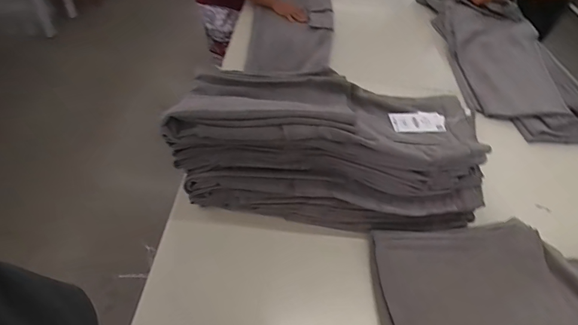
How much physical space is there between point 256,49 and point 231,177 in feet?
2.514

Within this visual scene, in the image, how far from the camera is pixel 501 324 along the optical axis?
0.656 metres

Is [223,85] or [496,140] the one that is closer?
[223,85]

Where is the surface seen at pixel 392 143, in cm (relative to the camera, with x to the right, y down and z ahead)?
(19.4, -3.5, 67.7)

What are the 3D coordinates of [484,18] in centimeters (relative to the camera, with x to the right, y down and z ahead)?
(75.6, -55.8, 139.2)

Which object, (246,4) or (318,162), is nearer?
(318,162)

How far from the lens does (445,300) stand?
67.2 centimetres

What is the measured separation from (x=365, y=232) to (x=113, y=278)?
1.180 meters

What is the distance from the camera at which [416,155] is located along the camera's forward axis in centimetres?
68.2

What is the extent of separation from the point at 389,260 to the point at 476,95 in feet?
2.354

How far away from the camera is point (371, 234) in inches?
31.11

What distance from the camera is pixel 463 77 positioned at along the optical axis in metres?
1.236

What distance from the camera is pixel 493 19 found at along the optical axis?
54.50 inches

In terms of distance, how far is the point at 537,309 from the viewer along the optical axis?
0.692m

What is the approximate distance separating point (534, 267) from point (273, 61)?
0.908m

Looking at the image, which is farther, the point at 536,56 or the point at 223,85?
the point at 536,56

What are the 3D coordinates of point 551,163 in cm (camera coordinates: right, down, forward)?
(76.6, 0.4, 105.1)

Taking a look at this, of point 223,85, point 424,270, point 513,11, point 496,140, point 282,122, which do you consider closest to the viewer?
point 282,122

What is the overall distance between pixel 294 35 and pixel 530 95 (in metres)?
0.810

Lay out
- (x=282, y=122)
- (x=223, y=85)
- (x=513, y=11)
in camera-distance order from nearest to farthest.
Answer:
1. (x=282, y=122)
2. (x=223, y=85)
3. (x=513, y=11)

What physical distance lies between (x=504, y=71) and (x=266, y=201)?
0.950 metres

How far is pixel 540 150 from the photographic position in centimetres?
106.3

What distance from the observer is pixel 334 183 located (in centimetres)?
73.1
